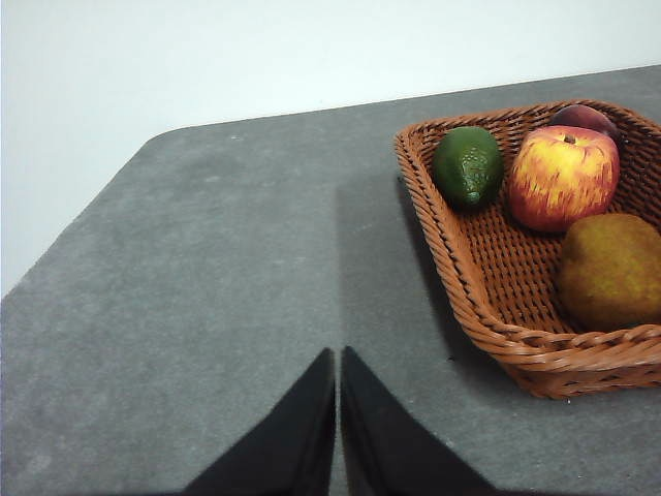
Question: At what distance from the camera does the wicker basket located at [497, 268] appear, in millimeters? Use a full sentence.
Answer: The z-distance from the camera to the wicker basket located at [497, 268] is 317 millimeters.

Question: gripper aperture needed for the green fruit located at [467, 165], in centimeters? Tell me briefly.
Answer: The green fruit located at [467, 165] is roughly 5.3 centimeters across.

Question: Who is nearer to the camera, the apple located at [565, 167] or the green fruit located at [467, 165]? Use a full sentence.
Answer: Comparing the apple located at [565, 167] and the green fruit located at [467, 165], the smaller distance from the camera belongs to the apple.

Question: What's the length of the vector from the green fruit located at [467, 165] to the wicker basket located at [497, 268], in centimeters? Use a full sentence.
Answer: Taking depth into account, the green fruit located at [467, 165] and the wicker basket located at [497, 268] are 8.5 centimeters apart.

